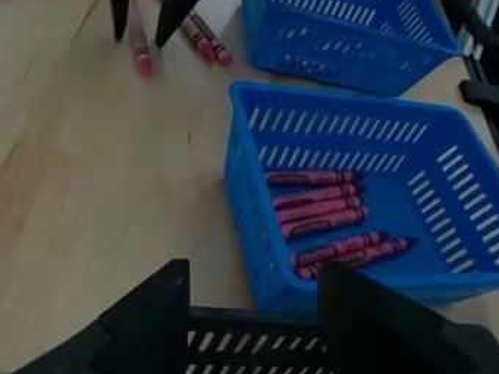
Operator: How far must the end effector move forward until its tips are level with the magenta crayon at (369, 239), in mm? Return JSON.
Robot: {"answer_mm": 150}
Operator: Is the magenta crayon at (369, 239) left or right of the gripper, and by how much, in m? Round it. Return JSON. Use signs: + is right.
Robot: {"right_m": 0.08}
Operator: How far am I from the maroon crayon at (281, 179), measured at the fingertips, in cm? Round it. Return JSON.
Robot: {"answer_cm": 17}
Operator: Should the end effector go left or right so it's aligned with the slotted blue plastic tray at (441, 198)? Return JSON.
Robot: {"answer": "right"}
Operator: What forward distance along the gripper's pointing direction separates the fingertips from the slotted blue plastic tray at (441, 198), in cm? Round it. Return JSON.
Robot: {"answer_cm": 18}
